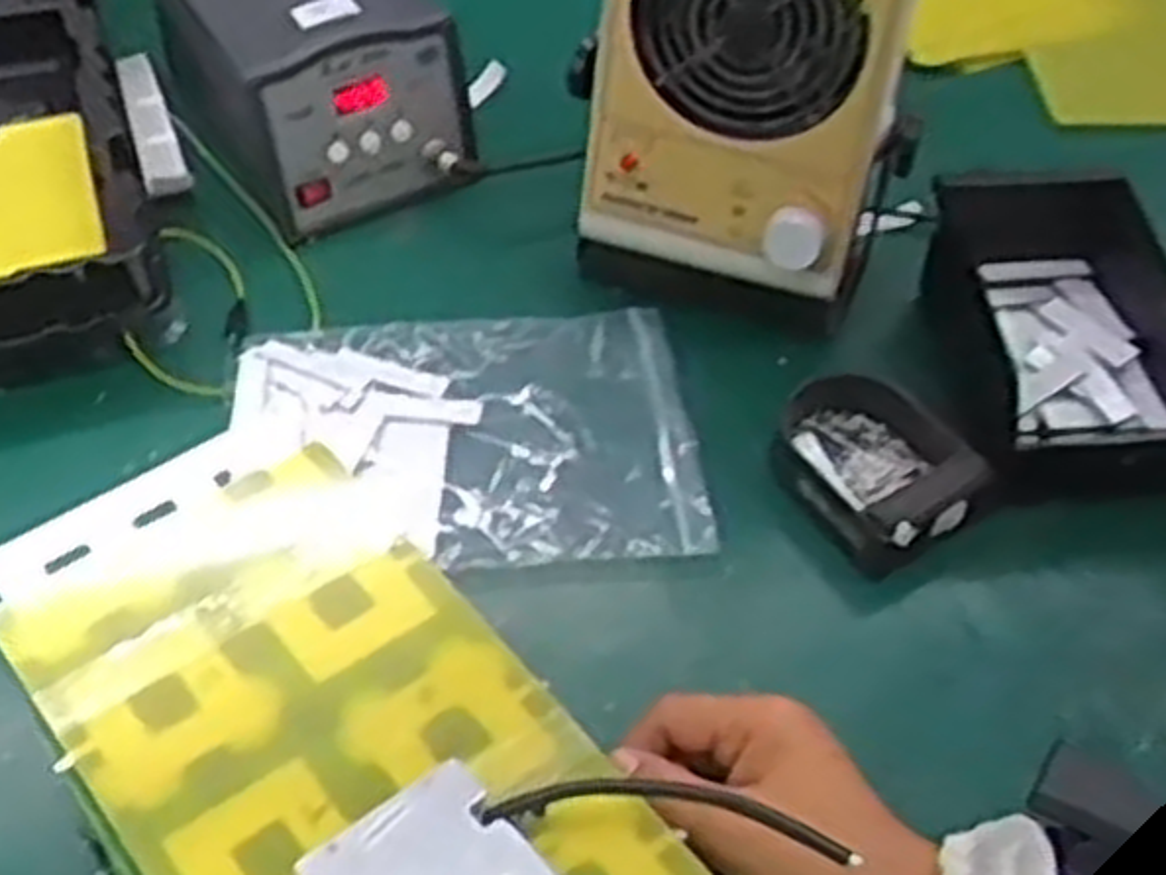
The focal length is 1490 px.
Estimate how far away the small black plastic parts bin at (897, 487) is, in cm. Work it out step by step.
Edges: (803, 384), (943, 537)
Real span ≈ 10.4 cm
Span in pixels = √((943 − 803)² + (537 − 384)²) = 207 px
Distance = focal length × real span / span in pixels = 1490 × 10.4 / 207 = 74.9 cm
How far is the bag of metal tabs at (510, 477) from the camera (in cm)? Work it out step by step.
Edges: (243, 354), (662, 323)
Real span ≈ 21.5 cm
Span in pixels = √((662 − 243)² + (354 − 323)²) = 420 px
Distance = focal length × real span / span in pixels = 1490 × 21.5 / 420 = 76.3 cm
